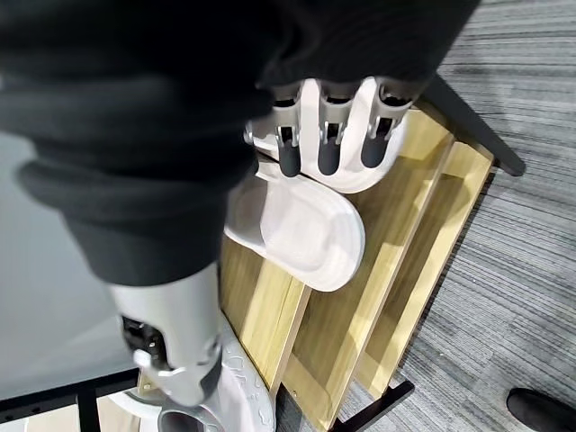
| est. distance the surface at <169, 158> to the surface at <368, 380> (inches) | 29 |
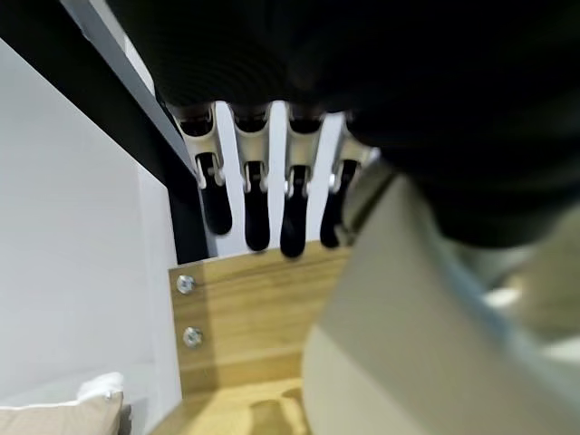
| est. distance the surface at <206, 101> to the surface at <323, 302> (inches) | 4 |
